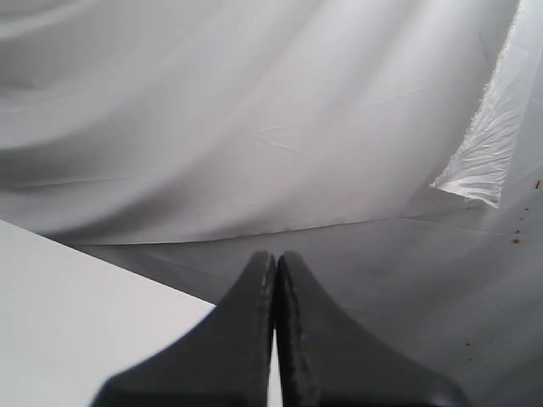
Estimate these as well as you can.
<question>If you measured straight from point (20,330) to point (164,304) with a ruler, what would you get? A rough figure will do.</question>
<answer>21 cm</answer>
<question>the depth at point (164,304)? A rough figure will do.</question>
<answer>73 cm</answer>
<question>Report the depth value at point (221,268). A rough figure will do.</question>
<answer>105 cm</answer>
<question>Looking at this photo, what's the depth of point (258,244)? A rough figure will do.</question>
<answer>99 cm</answer>
<question>So is point (56,214) further from the camera than 210 cm, would you say? Answer yes or no.</question>
<answer>No</answer>
<question>What distance is point (330,76) from the camera at? A rough figure will do.</question>
<answer>82 cm</answer>
<question>Is it point (237,145) or point (20,330) that's farther from the camera?</question>
<answer>Point (237,145)</answer>
